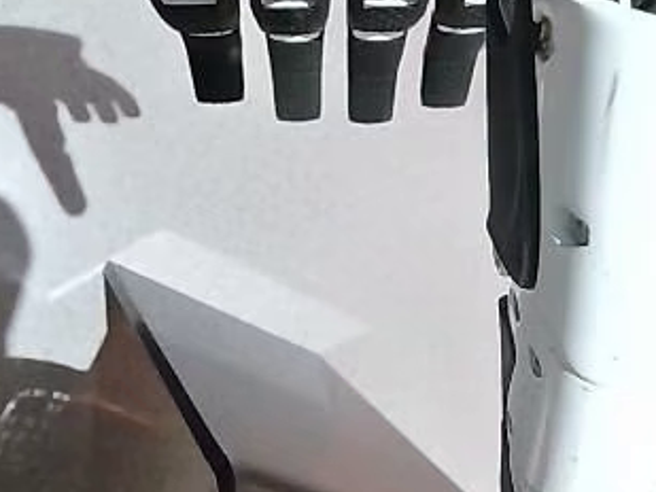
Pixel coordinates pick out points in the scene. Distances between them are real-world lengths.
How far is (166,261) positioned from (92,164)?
122 mm

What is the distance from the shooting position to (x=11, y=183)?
61.1cm

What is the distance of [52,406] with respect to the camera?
0.654 meters

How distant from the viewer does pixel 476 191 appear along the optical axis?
925 mm

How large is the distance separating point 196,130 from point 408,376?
41.4 cm

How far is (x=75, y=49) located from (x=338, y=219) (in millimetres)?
340

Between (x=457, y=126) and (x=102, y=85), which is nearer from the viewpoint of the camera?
(x=102, y=85)

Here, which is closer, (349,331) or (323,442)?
(323,442)

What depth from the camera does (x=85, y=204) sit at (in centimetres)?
64.9

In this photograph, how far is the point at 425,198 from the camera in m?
0.876

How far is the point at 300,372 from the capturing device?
2.216ft

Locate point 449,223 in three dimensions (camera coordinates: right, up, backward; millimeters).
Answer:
(158, 30, -904)

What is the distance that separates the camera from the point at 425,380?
0.906 m

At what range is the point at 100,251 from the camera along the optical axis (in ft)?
2.175

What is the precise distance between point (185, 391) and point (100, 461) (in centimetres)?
29.8

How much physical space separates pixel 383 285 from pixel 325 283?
0.085 meters

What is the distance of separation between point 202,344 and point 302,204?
25.4cm

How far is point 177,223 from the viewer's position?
701 mm

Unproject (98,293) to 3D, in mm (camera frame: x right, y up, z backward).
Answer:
(-216, -43, -668)

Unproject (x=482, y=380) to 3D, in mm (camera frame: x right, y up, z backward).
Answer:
(211, -181, -964)
